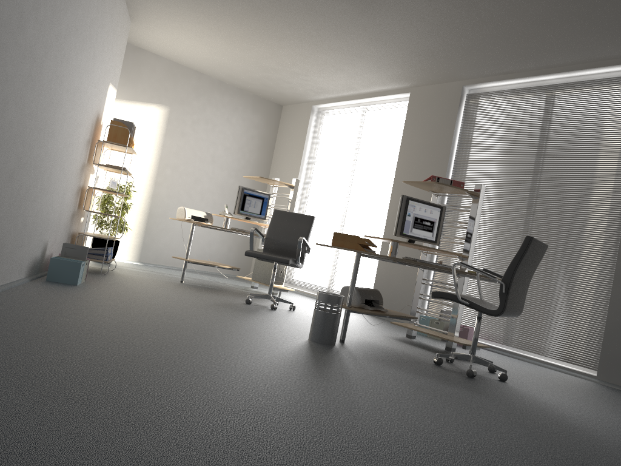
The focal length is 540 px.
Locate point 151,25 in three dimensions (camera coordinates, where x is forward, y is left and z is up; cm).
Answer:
(656, 193, 253)

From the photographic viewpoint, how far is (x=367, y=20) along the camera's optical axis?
529cm

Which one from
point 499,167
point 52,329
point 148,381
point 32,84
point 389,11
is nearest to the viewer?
point 148,381

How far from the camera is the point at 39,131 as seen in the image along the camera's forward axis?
3812mm

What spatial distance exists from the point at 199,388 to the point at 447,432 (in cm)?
108

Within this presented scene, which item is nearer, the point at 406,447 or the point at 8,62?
the point at 406,447

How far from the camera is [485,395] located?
10.6 ft

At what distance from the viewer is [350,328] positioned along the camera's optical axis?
17.0 ft

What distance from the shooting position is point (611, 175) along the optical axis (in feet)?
16.4

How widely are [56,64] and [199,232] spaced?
466 centimetres

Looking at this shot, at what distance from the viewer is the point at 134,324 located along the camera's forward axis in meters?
3.35

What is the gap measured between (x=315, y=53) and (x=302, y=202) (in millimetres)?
2679

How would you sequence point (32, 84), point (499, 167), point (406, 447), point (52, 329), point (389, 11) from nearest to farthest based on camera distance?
point (406, 447) < point (52, 329) < point (32, 84) < point (389, 11) < point (499, 167)

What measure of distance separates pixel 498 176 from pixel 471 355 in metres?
2.57

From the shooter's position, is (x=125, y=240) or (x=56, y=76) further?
(x=125, y=240)

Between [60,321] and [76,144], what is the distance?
99.1 inches

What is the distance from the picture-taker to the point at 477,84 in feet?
20.5

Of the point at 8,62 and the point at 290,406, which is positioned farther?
the point at 8,62

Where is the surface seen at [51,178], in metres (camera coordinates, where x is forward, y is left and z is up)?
(4.37, 2.11, 0.44)

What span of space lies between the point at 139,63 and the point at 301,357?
573 centimetres

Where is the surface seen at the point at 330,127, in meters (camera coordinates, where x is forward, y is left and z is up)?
(8.40, -0.31, 1.65)

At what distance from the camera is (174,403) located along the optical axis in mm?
2007

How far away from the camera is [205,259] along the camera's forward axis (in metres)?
8.49
